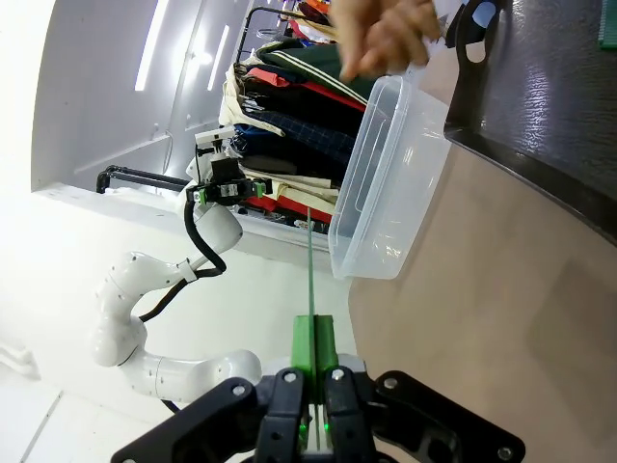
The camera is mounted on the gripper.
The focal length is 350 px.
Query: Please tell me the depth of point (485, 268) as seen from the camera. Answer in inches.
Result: Roughly 13.2 in.
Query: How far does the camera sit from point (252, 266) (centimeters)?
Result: Maybe 182.1 cm.
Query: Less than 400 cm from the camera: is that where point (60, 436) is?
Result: yes
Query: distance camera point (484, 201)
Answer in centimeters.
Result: 36.3 cm.
